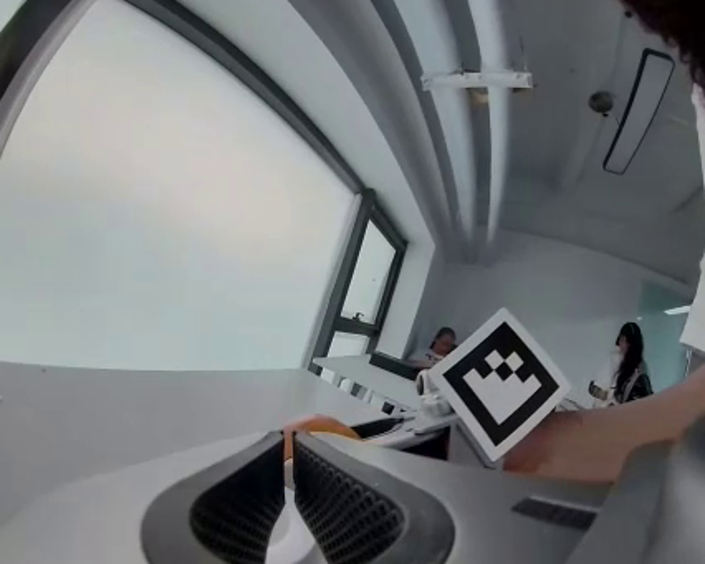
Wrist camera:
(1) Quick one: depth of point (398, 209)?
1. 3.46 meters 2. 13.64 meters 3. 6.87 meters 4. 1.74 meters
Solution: 4
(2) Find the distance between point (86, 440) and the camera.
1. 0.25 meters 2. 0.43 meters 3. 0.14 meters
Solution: 3
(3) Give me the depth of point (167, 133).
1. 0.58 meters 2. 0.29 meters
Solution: 1
